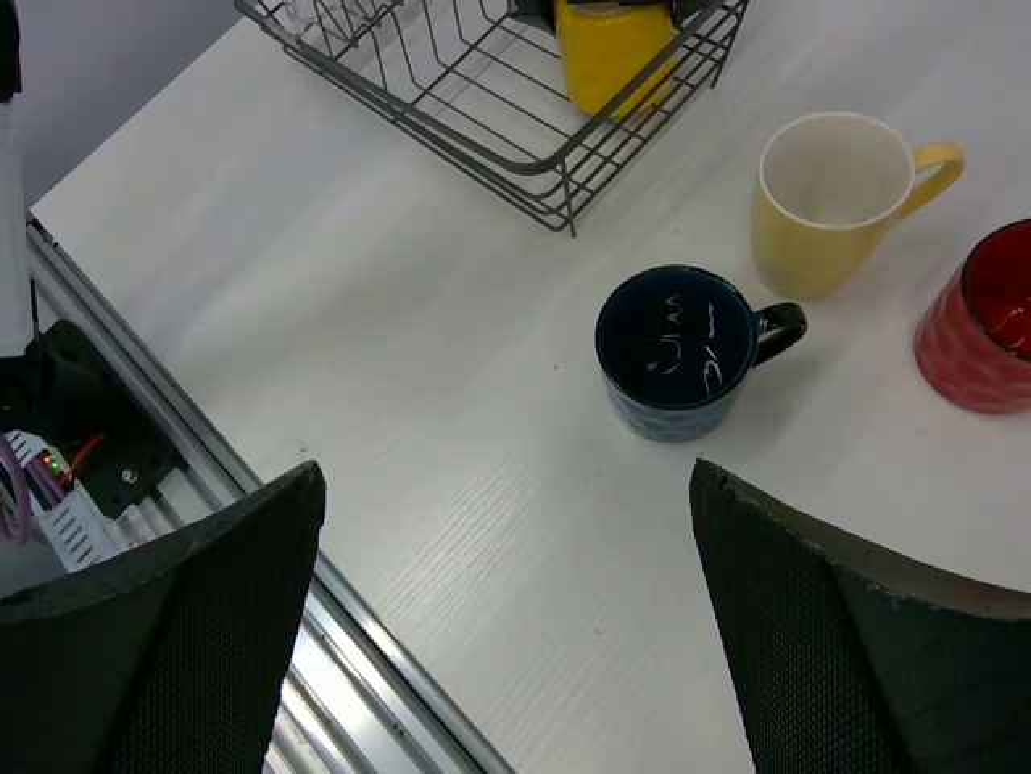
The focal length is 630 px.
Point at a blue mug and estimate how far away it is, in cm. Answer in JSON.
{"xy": [677, 352], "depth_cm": 42.7}
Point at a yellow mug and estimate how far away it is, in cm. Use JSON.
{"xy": [609, 49], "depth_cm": 43.0}
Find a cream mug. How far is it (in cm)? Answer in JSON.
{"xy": [830, 194], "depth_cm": 39.2}
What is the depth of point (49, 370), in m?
0.46
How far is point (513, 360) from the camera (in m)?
0.46
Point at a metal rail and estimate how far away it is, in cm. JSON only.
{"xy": [194, 468], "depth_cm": 48.6}
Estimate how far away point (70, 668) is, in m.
0.06
